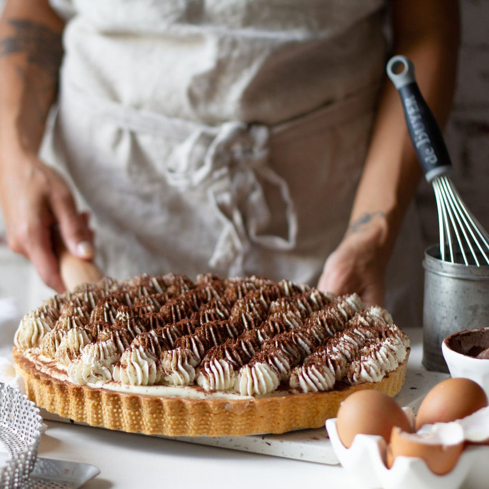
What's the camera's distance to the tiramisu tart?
86.7 centimetres.
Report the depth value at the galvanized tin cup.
92.3 centimetres.
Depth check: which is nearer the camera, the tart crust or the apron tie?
The tart crust.
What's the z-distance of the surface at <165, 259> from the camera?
136.1 centimetres.
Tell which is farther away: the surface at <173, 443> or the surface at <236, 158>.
The surface at <236, 158>.
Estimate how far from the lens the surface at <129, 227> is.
135.3 centimetres.
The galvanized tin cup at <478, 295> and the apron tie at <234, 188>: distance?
41.3 centimetres.
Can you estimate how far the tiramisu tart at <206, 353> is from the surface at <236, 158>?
44.3 centimetres.
